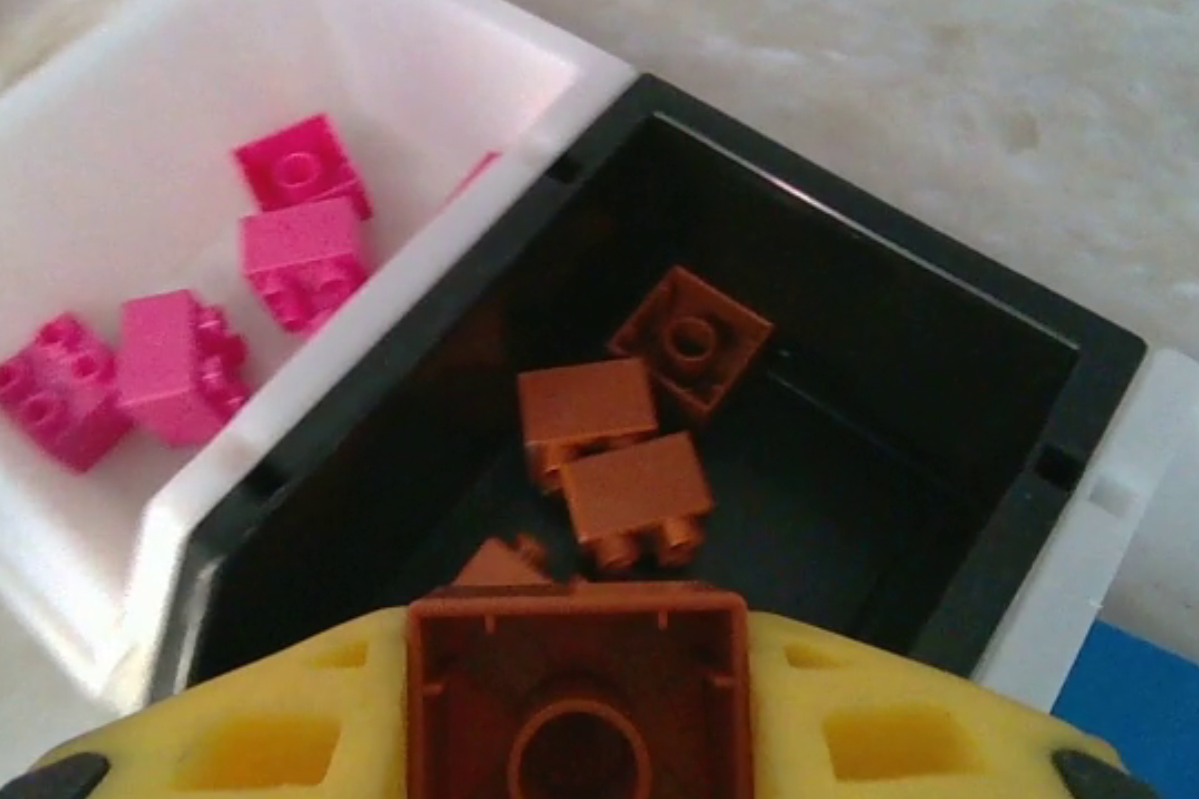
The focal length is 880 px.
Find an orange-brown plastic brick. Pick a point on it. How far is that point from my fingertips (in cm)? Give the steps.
Where the fingertips would meet: pixel (558, 660), depth ≈ 9.3 cm
Orange-brown plastic brick: pixel (575, 679), depth ≈ 7.5 cm
Ahead = object depth − fingertip depth = 7.5 − 9.3 = -1.8 cm
Right of the fingertips ≈ 0.1 cm
Down from the fingertips ≈ -0.5 cm
Straight-line distance = √(ahead² + right² + down²) = √((-1.8)² + 0.1² + (-0.5)²) = 1.9 cm
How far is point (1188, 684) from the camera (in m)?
0.176
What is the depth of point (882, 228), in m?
0.182
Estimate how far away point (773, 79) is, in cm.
30.6
